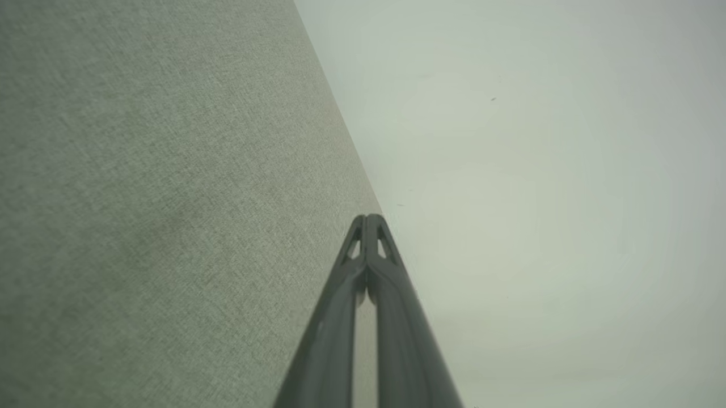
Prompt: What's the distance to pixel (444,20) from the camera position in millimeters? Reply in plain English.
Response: It's 408 millimeters away.

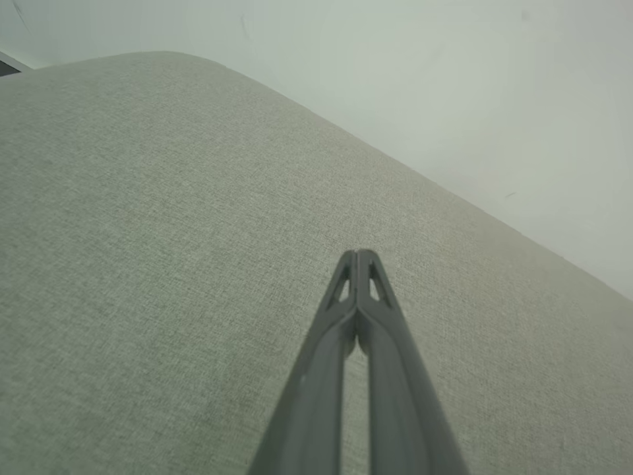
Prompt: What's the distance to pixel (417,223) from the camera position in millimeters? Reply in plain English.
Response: It's 316 millimeters away.

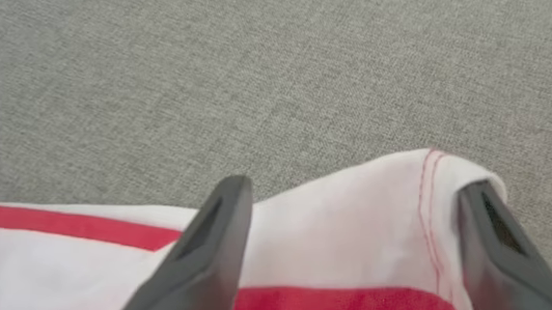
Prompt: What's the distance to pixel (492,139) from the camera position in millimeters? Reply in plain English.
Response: It's 163 millimeters away.

